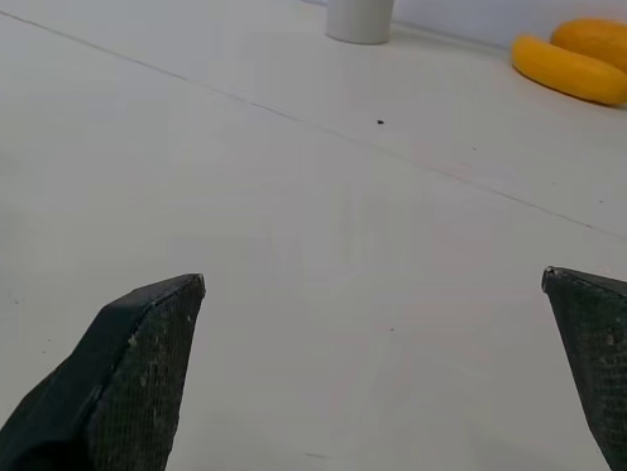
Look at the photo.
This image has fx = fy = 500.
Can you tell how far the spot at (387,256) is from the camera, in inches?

8.7

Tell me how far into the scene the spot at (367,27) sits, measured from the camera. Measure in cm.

55.8

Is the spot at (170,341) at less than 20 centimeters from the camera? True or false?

True.

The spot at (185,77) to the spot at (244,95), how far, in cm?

5.9

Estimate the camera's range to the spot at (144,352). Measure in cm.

7.2

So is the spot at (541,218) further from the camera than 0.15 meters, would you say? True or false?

True.

